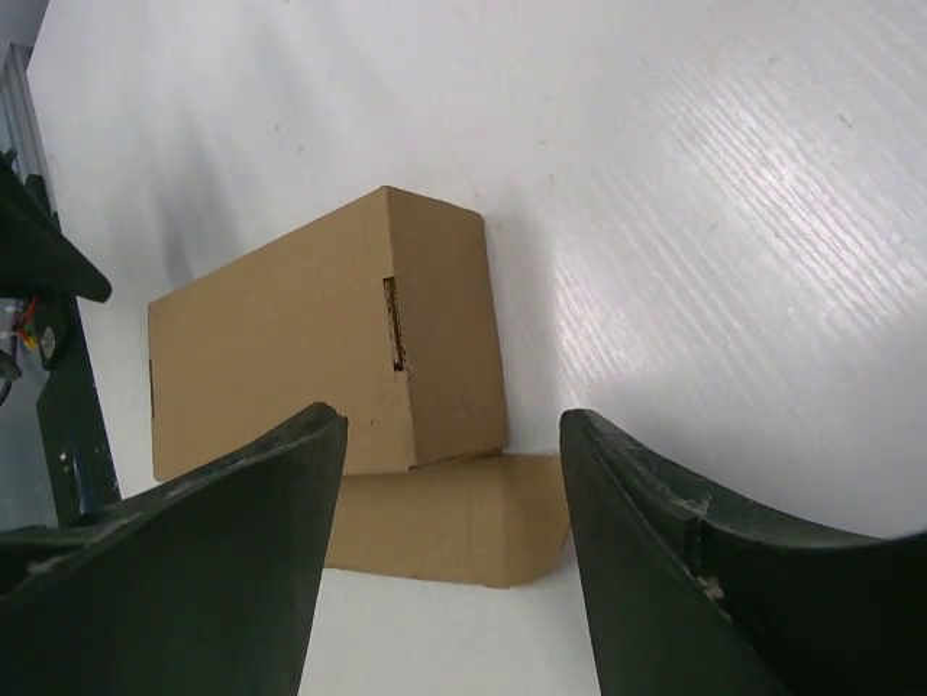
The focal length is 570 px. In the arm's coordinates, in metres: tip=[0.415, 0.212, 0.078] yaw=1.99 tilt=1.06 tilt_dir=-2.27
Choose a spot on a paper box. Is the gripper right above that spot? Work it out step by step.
Paper box: at (312, 348)
Where the gripper would land: (567, 403)
Offset right in the image ~ -0.076 m
Offset up in the image ~ 0.019 m
Image right, in the arm's axes = (cos(yaw), sin(yaw)) = (cos(1.99), sin(1.99)) = (-0.407, 0.913)
Image up, in the arm's axes = (-sin(yaw), cos(yaw)) = (-0.913, -0.407)
Move = offset right * image right + offset up * image up = -0.076 * (-0.407, 0.913) + 0.019 * (-0.913, -0.407) = (0.014, -0.077) m
Goal = tip + move = (0.415, 0.212) + (0.014, -0.077) = (0.429, 0.135) m
Distance to move = sqrt(0.014**2 + (-0.077)**2) = 0.078 m
Lined up (within 0.02 m)? 0.078 >= 0.02, so no
